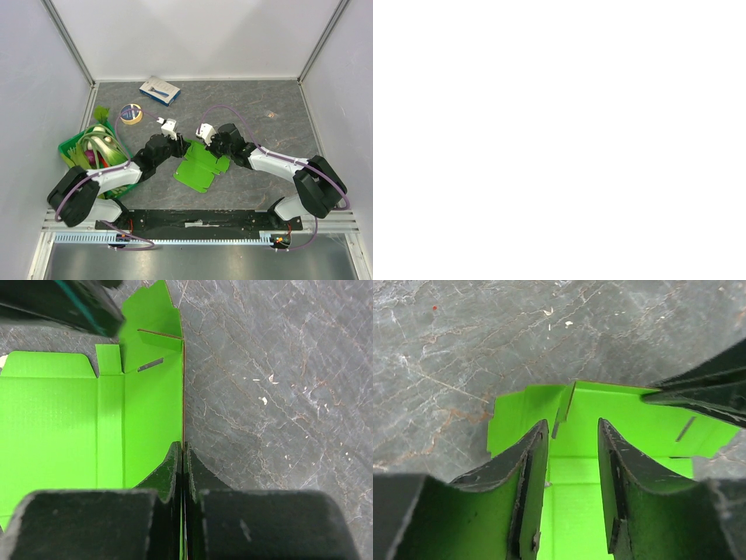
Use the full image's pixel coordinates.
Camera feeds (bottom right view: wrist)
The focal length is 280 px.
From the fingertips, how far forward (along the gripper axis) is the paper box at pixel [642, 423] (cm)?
5.0

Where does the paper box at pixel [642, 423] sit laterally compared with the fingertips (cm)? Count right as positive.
5.9

